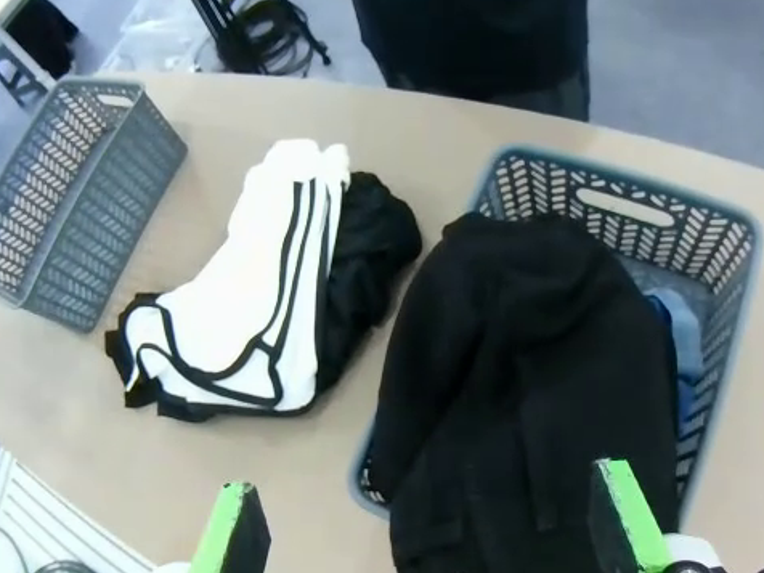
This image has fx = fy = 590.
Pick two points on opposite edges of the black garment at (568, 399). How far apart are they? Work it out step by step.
Real size ~ 19.1 cm
Opposite edges: (380, 402), (675, 398)
Size in the image = sqrt((675 - 380)**2 + (402 - 398)**2) = 295 px
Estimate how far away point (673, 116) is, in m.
1.57
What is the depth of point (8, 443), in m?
0.61
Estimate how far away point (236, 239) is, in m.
0.57
